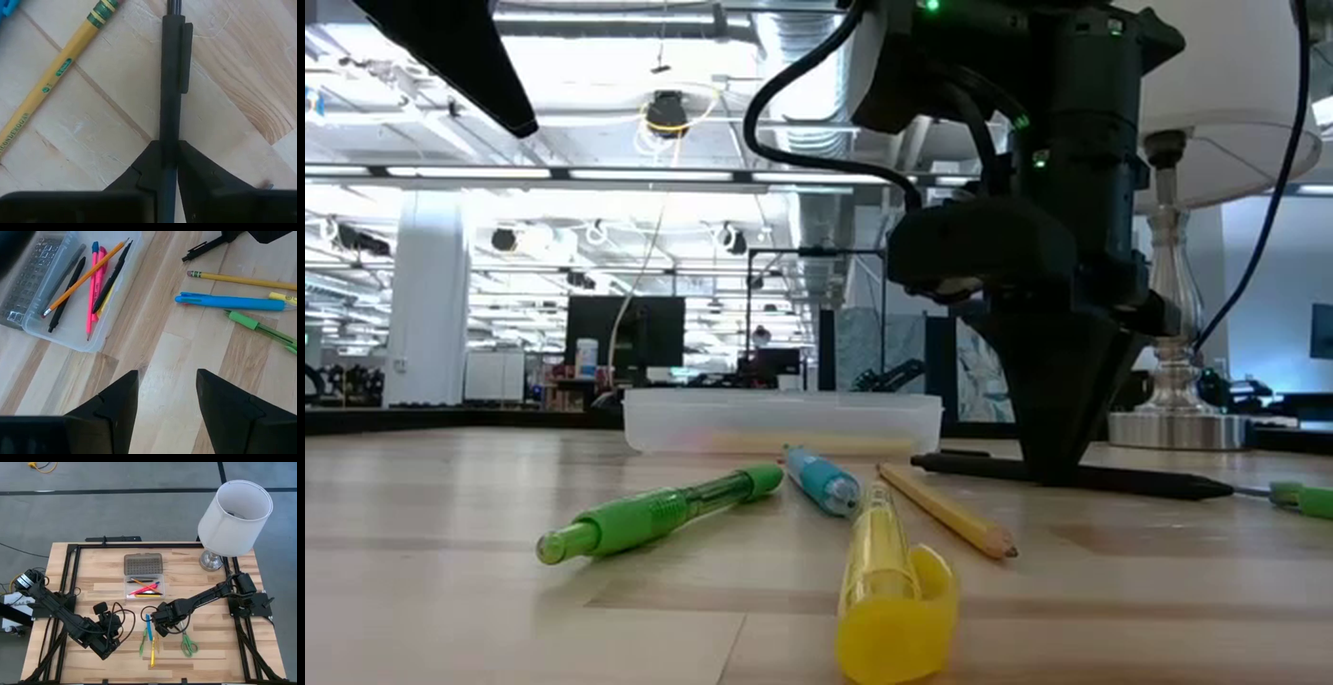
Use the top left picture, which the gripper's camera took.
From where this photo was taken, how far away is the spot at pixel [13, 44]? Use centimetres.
10.4 cm

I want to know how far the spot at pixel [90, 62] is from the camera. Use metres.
0.105 m

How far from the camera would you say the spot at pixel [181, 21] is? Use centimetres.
9.4 cm

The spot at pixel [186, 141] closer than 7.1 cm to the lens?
no

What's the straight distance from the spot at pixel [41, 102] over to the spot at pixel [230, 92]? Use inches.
4.0 in

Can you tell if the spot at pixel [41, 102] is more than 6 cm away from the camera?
yes

